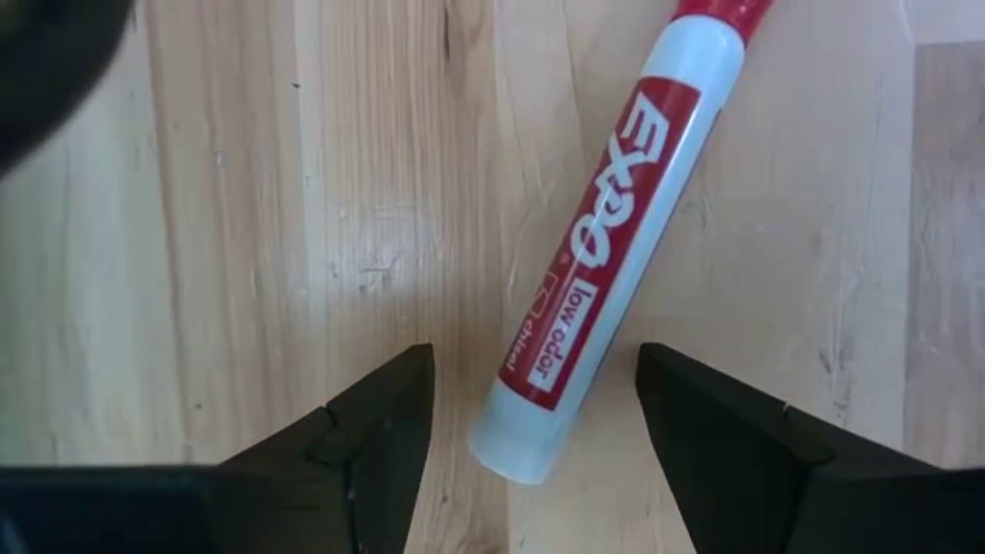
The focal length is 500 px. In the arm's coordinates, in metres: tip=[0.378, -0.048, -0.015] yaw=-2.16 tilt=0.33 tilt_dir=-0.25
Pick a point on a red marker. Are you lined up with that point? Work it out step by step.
Red marker: pixel (601, 260)
Spot straight below the gripper: (541, 368)
Error right in the picture: about 0.011 m
Error up in the picture: about 0.023 m
Picture right, in the arm's axes = (cos(yaw), sin(yaw)) = (cos(-2.16), sin(-2.16)) = (-0.556, -0.831)
Picture up, in the arm's axes = (-sin(yaw), cos(yaw)) = (0.831, -0.556)
Move = error right * picture right + error up * picture up = 0.011 * (-0.556, -0.831) + 0.023 * (0.831, -0.556) = (0.013, -0.022) m
Goal = tip + move = (0.378, -0.048) + (0.013, -0.022) = (0.391, -0.070) m
Distance to move = sqrt(0.013^2 + (-0.022)^2) = 0.026 m
Lined up (within 0.02 m)? 0.026 >= 0.02, so no
